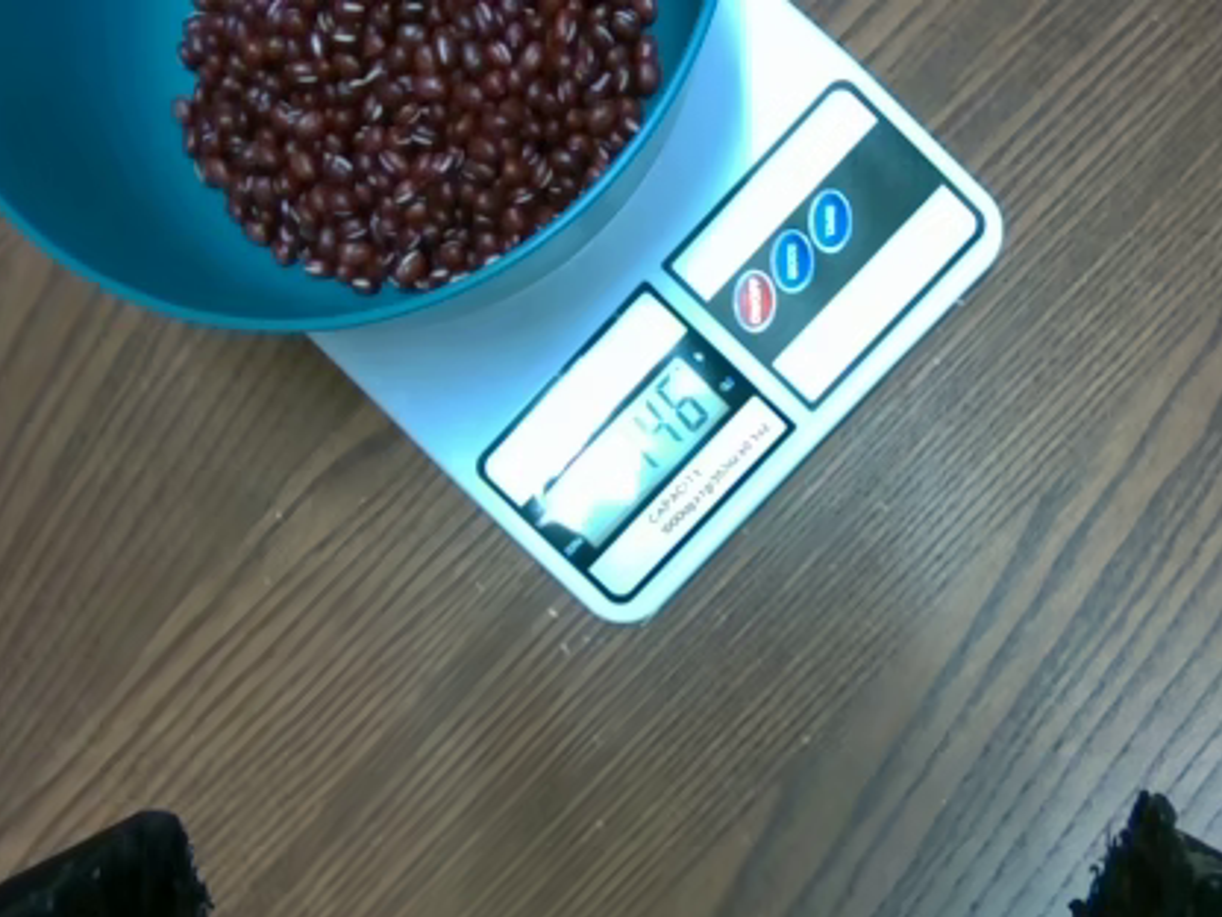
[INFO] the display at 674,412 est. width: 0.020 m
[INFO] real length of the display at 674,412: 0.054 m
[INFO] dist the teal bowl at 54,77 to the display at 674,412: 0.163 m
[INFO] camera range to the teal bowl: 0.213 m
